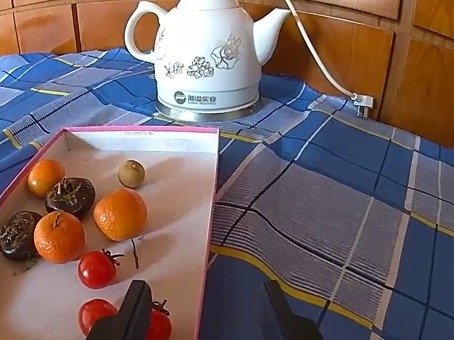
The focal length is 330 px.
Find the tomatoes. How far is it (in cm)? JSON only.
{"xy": [97, 270], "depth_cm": 20.5}
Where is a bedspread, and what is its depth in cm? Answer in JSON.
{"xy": [374, 213], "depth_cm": 28.9}
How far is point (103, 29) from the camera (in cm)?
70.9
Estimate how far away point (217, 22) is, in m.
0.36
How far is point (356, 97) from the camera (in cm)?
44.0
